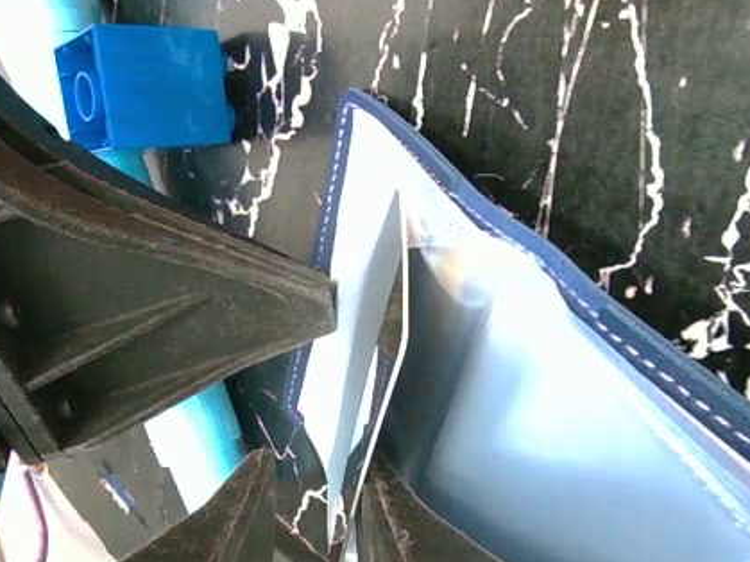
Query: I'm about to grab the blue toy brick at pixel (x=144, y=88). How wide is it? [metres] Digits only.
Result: 0.032
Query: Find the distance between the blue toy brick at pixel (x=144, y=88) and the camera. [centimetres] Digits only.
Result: 19.2
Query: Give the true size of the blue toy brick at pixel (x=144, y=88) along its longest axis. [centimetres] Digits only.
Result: 4.7
